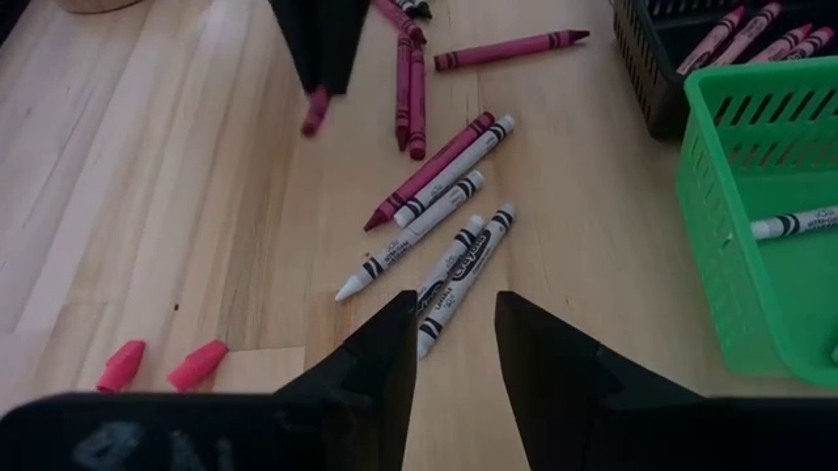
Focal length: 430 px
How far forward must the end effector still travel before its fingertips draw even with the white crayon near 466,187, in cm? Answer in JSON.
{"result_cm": 10.8}

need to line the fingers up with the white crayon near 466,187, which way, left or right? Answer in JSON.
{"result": "right"}

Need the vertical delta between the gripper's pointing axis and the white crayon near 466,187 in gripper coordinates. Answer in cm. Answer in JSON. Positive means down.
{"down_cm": -0.8}

